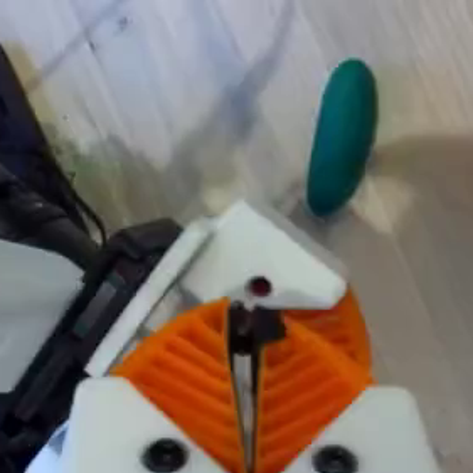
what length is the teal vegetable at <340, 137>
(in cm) 9.0 cm
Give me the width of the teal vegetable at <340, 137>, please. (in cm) 3.5 cm
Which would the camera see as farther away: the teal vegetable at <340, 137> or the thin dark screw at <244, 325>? The teal vegetable
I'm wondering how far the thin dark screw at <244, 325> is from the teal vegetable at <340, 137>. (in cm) 20.2 cm
